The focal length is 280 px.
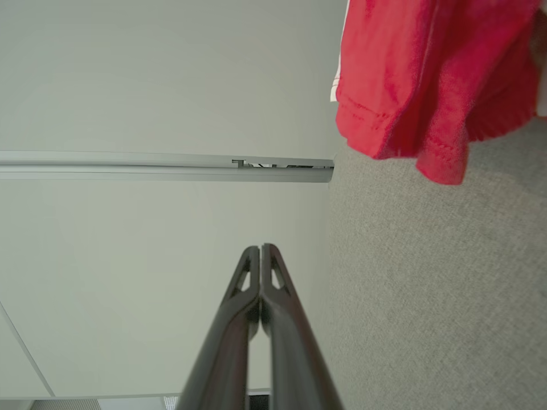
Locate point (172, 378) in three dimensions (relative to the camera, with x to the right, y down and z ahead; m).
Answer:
(-0.374, 0.643, 0.959)

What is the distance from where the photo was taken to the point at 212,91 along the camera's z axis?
2.135 feet

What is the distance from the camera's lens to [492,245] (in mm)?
147

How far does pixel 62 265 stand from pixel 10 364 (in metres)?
0.440

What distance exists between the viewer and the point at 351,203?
0.337 m

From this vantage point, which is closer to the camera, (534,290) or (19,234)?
(534,290)

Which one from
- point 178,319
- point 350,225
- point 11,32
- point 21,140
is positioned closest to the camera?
point 350,225

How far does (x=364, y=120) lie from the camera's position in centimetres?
15.8

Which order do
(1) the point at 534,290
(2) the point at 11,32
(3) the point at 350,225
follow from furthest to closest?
1. (2) the point at 11,32
2. (3) the point at 350,225
3. (1) the point at 534,290

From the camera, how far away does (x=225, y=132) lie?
0.684 m

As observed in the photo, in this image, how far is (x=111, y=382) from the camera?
90.0 cm

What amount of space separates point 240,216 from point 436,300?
61.9 cm

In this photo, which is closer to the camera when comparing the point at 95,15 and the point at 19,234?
the point at 95,15

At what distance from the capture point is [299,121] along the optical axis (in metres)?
0.689

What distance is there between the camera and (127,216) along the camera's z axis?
2.340ft

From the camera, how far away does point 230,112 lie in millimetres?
669

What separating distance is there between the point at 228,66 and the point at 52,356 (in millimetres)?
1052

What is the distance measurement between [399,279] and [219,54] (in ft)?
1.964

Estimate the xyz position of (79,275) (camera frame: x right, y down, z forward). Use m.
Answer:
(-0.551, 0.200, 0.739)

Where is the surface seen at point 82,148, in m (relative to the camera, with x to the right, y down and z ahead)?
(-0.448, -0.132, 0.634)

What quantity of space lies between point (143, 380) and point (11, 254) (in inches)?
23.33

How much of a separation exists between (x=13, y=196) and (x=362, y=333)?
83.3cm

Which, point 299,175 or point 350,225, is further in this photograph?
point 299,175
